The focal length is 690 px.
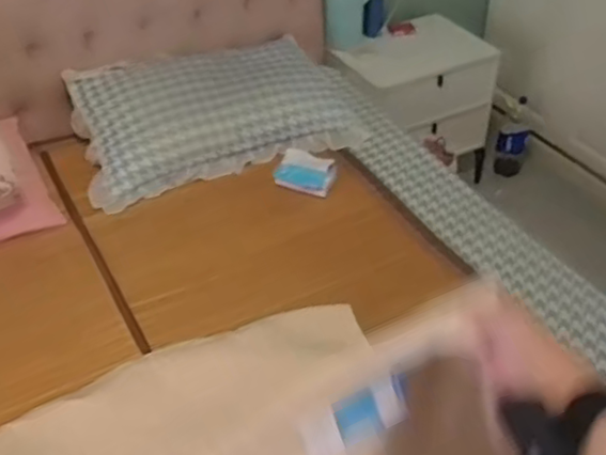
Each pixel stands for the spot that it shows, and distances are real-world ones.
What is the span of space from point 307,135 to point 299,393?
945mm

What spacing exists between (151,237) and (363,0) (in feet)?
4.210

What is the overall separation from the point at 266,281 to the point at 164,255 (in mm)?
265

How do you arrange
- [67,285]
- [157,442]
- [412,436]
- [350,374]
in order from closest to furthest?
1. [412,436]
2. [157,442]
3. [350,374]
4. [67,285]

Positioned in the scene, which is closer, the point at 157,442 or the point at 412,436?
the point at 412,436

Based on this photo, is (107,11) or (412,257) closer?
(412,257)

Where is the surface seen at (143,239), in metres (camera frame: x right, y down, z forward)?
(-0.404, 0.034, 1.767)

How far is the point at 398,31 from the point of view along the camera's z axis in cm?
265.8

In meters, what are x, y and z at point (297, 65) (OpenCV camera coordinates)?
(-0.016, -0.525, 2.303)

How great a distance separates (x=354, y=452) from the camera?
71.4 centimetres

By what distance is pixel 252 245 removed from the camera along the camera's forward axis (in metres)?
1.774

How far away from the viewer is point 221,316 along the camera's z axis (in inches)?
64.46

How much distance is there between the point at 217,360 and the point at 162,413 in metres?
0.154

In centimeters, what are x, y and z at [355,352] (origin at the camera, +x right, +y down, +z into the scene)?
(11.2, 26.8, 144.0)

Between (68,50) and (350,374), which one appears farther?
(68,50)

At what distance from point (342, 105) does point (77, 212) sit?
0.856m

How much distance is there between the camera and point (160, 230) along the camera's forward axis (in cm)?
179.6

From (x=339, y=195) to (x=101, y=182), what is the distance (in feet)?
2.133

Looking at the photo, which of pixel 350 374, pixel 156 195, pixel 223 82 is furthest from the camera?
pixel 223 82

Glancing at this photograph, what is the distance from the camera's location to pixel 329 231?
1.796 metres

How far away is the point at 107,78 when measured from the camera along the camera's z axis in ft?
6.812

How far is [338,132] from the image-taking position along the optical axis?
6.940 feet

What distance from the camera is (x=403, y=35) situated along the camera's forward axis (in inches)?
104.56
